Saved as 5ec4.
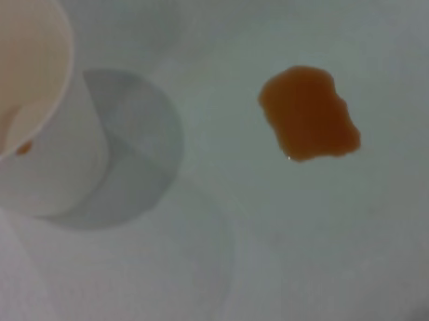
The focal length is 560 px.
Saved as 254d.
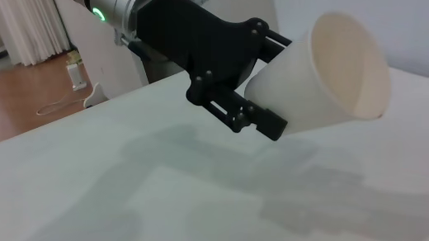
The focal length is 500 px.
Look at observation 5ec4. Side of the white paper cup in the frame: left.
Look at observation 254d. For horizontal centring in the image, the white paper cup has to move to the left.
